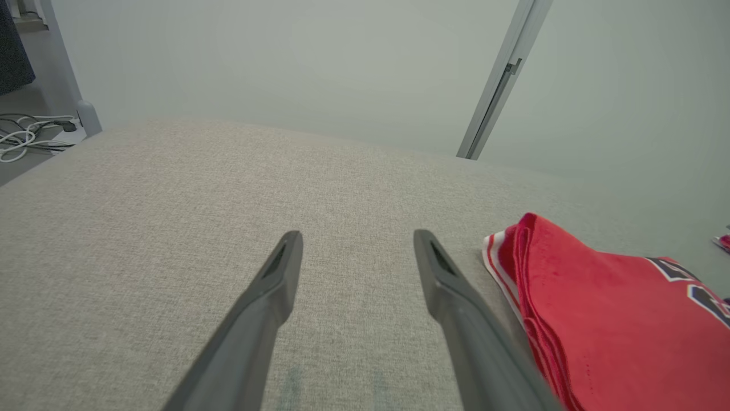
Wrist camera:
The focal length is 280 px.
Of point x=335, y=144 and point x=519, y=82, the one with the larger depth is point x=519, y=82.
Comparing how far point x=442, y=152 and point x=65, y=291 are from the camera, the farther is point x=442, y=152.
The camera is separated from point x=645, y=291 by 7.9 inches.
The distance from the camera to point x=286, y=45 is 23.2 inches.
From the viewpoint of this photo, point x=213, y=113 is 26.7 inches away.
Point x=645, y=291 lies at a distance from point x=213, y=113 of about 31.3 inches.
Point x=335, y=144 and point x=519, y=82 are 19.2 inches apart.
